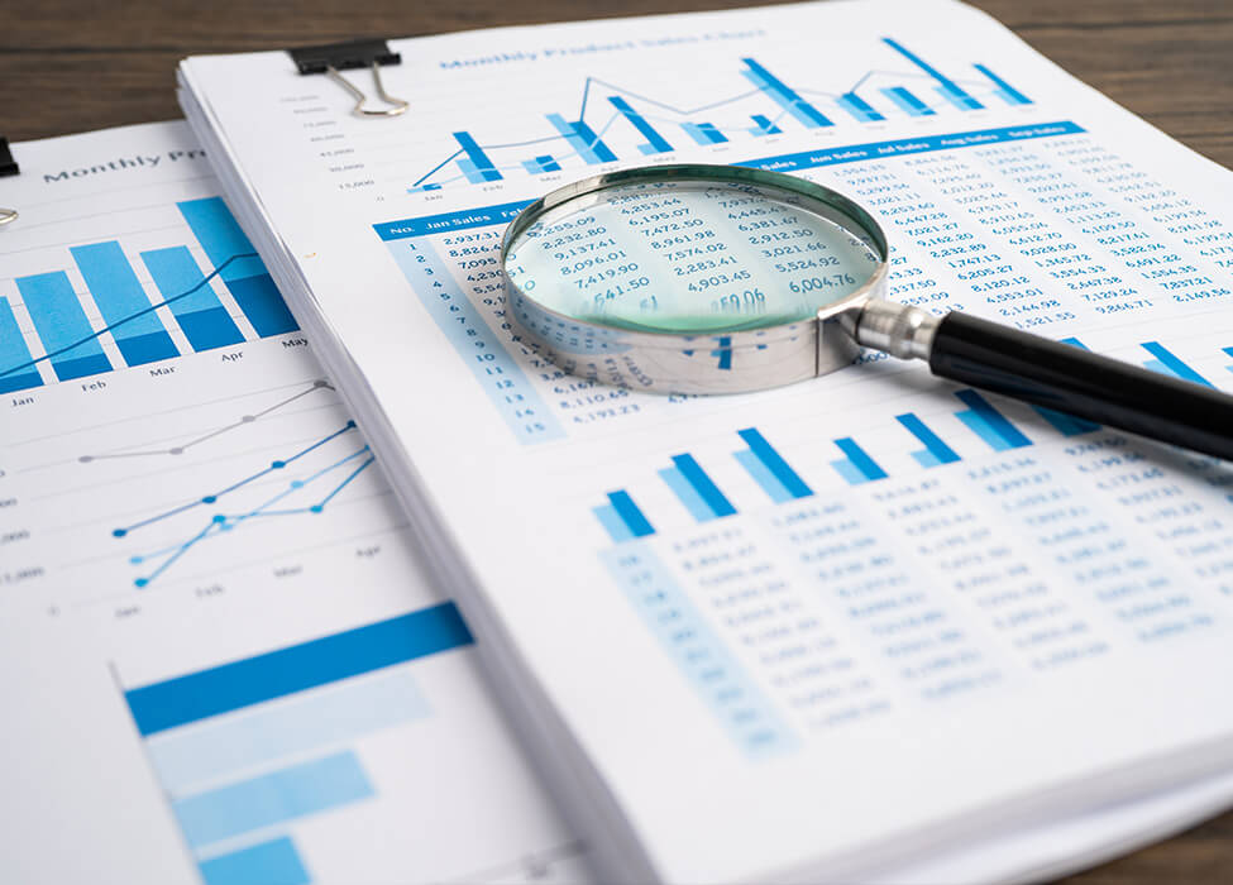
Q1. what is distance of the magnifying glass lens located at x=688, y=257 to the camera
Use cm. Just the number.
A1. 37.4

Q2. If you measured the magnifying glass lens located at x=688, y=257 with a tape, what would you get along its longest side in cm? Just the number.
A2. 7.4

